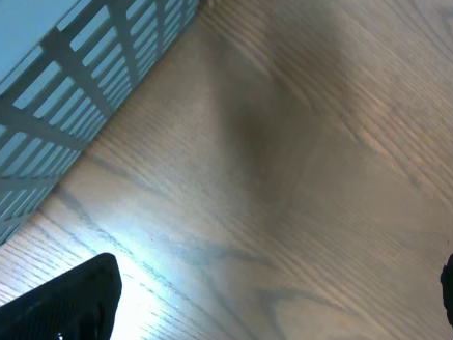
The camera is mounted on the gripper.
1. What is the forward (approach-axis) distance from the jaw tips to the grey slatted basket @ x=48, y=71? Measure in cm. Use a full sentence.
The axial distance from the jaws to the grey slatted basket @ x=48, y=71 is 9.7 cm.
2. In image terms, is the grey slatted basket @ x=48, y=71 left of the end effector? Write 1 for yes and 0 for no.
1
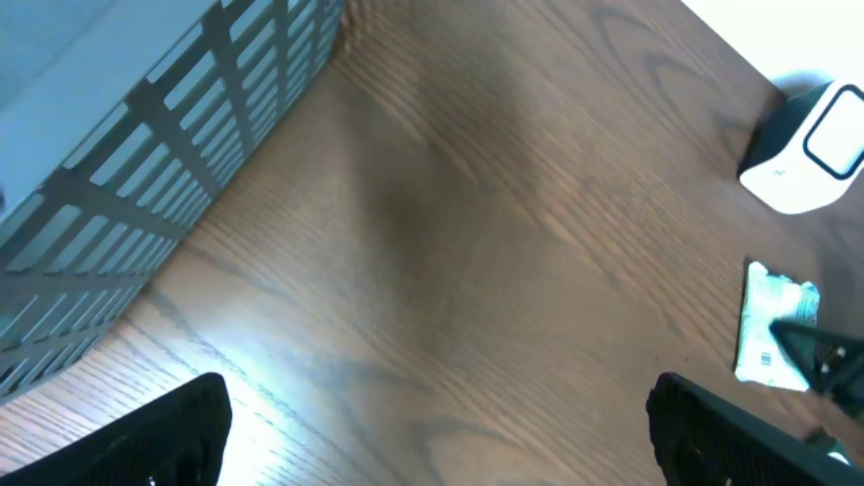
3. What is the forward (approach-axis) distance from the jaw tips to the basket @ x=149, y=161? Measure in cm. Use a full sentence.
The axial distance from the jaws to the basket @ x=149, y=161 is 11.1 cm.
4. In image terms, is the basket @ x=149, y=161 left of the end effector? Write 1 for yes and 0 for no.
1
